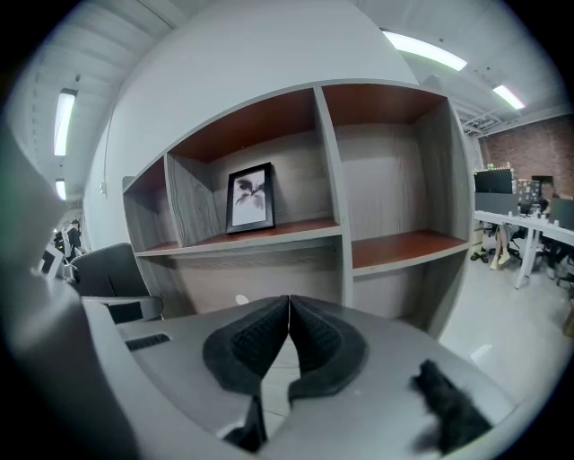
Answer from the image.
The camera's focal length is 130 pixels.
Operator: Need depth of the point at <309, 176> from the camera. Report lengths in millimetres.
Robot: Somewhere near 290 mm.
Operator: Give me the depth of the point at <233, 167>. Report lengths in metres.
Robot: 0.32 m or so.
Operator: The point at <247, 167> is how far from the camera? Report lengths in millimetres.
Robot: About 311 mm from the camera.
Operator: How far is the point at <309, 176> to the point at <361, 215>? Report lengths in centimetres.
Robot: Somewhere around 15 cm.
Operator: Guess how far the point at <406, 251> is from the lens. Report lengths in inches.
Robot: Approximately 7 in.
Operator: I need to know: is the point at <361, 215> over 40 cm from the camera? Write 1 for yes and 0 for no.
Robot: 0
